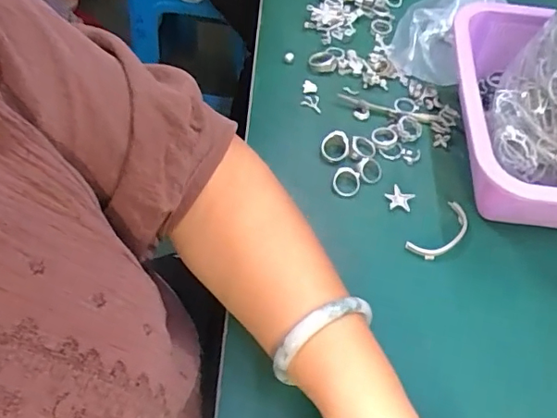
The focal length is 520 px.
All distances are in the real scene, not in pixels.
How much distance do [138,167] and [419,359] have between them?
236mm

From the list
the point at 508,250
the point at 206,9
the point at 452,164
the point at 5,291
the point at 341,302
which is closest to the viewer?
the point at 5,291

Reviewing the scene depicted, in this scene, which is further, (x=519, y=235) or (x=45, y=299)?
(x=519, y=235)

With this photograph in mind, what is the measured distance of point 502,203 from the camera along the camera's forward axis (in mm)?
387

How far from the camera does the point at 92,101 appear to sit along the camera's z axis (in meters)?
0.251

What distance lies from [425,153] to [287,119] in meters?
0.130

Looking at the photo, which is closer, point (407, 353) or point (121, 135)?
point (121, 135)

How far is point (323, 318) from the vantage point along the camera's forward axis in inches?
11.22

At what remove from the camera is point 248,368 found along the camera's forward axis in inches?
13.55

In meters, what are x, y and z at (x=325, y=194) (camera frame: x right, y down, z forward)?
(0.040, -0.012, 0.439)

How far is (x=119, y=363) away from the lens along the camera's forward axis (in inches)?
9.32

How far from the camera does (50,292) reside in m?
0.217

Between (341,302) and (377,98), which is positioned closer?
(341,302)

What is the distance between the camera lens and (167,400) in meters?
0.268

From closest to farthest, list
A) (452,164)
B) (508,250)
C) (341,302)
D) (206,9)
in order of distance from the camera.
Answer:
1. (341,302)
2. (508,250)
3. (452,164)
4. (206,9)

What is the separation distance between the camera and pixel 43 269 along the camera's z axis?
21.6 cm

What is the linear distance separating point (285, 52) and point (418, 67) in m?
0.134

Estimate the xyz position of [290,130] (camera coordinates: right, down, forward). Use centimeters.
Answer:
(1.1, -7.1, 47.4)

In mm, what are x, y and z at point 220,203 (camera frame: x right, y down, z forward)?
(-35, -3, 312)

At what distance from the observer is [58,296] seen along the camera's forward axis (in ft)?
0.719

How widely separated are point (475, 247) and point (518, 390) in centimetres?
11.5

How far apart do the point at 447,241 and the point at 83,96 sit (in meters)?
0.296

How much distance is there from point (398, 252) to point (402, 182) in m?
0.070
